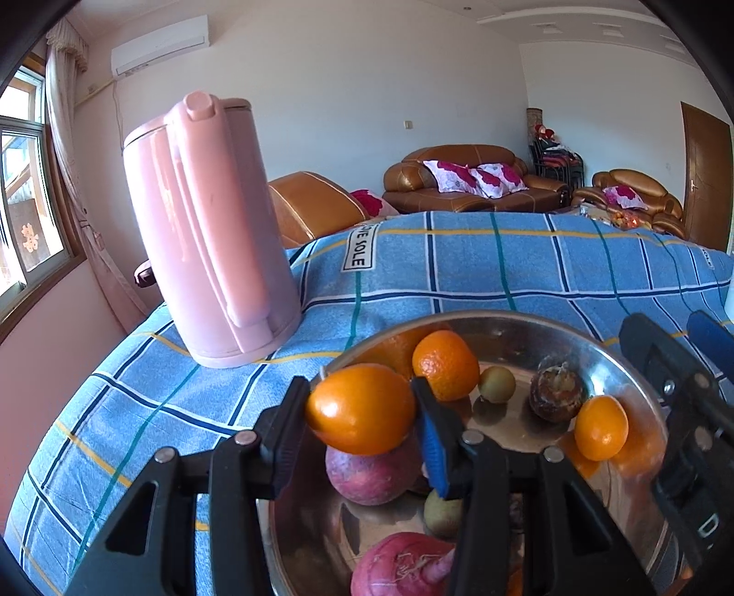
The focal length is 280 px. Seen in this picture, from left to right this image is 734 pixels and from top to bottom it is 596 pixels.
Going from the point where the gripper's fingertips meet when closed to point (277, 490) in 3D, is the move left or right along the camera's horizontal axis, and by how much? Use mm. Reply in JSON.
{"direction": "left", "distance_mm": 22}

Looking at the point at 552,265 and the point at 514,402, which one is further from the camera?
the point at 552,265

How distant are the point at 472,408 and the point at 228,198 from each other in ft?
0.631

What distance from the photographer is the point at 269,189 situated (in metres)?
0.227

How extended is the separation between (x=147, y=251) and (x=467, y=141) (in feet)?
11.216

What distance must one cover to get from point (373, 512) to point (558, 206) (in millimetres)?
3433

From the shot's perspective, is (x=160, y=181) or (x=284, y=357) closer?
(x=160, y=181)

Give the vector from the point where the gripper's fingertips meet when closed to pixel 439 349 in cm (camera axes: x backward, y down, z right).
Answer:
(-3.1, -1.3, 4.8)

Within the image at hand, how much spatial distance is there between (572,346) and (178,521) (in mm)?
224

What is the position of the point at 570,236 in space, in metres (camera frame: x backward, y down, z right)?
(-0.255, -0.091, 0.252)

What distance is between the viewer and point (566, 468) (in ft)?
0.174

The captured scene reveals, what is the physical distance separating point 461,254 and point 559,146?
3.987m

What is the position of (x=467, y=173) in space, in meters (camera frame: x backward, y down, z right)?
(-2.077, -1.209, 0.936)

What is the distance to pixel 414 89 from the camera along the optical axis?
2.110 metres

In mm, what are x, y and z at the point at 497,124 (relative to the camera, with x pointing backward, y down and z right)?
(-2684, -2446, 1778)

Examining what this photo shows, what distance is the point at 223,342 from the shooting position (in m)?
0.225

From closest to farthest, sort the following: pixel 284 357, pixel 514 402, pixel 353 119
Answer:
1. pixel 514 402
2. pixel 284 357
3. pixel 353 119

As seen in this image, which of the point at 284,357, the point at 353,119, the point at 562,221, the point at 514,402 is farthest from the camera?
the point at 353,119

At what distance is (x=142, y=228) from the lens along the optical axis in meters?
0.171

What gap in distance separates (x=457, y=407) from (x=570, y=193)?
12.605ft

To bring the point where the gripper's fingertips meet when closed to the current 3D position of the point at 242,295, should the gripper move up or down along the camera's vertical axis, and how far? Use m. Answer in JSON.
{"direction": "up", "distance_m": 0.046}

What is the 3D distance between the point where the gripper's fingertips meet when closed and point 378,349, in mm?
56

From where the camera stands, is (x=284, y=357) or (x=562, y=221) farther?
(x=562, y=221)

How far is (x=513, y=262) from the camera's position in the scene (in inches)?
10.47

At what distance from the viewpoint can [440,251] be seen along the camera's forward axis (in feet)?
0.931

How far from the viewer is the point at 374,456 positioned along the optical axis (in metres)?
0.102

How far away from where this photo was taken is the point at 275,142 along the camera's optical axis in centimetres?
185.3
